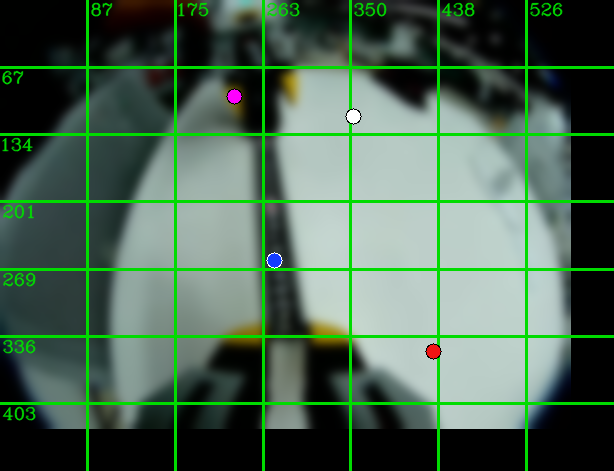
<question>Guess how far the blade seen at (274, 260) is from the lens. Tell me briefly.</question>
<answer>Maybe 142 mm.</answer>
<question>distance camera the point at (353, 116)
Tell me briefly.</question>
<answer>265 mm or so.</answer>
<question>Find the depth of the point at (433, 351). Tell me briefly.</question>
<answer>Somewhere near 96 mm.</answer>
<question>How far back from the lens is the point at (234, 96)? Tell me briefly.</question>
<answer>Depth: 224 mm.</answer>
